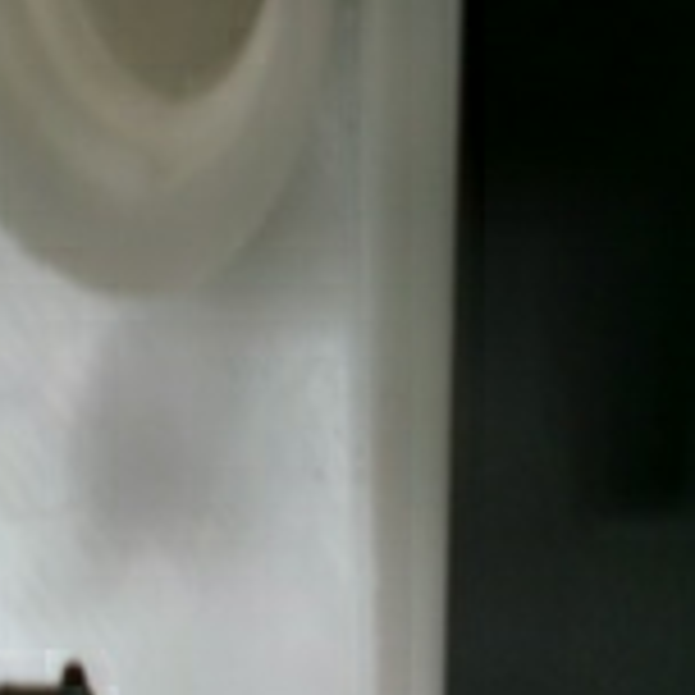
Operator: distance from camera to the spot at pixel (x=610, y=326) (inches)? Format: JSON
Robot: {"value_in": 4.2}
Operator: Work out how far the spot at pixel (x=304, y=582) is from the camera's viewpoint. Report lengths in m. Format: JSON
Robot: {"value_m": 0.117}
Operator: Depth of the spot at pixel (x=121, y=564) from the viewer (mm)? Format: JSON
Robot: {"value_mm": 116}
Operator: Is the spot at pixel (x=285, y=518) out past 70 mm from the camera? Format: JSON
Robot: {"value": true}
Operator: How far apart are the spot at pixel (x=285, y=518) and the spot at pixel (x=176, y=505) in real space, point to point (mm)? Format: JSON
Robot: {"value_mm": 17}
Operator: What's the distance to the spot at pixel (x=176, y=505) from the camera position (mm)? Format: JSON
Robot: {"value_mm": 114}
